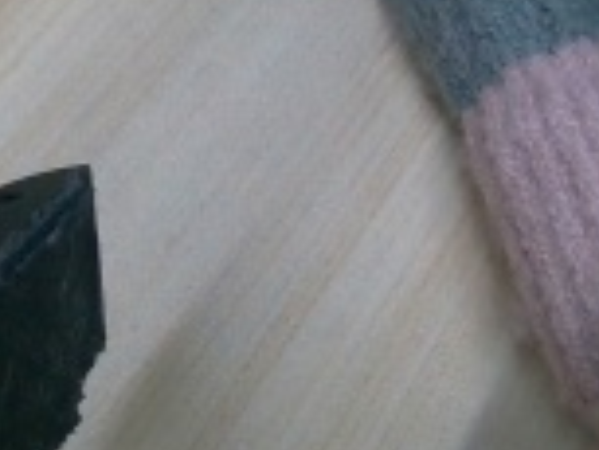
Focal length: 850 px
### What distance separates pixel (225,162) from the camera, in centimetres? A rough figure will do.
13

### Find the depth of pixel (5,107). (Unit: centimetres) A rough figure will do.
13

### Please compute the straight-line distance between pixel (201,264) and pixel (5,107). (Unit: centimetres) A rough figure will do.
4

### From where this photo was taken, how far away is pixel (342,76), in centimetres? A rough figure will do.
14

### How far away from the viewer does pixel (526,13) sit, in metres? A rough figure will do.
0.13

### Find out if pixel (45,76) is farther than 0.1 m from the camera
Yes.

